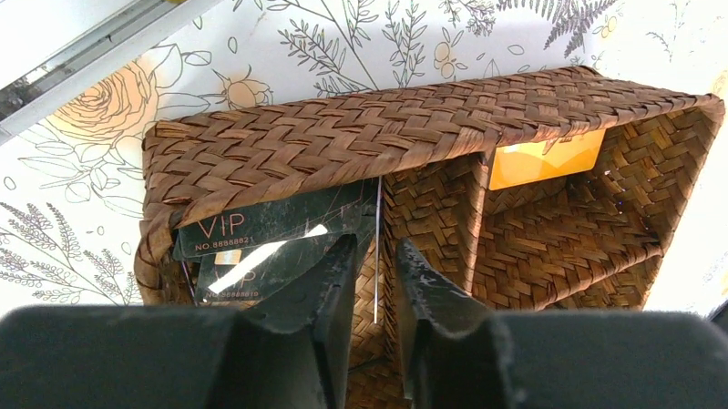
the wicker tray at (x=556, y=242) ahead of fingertips along the approach axis	4.8 centimetres.
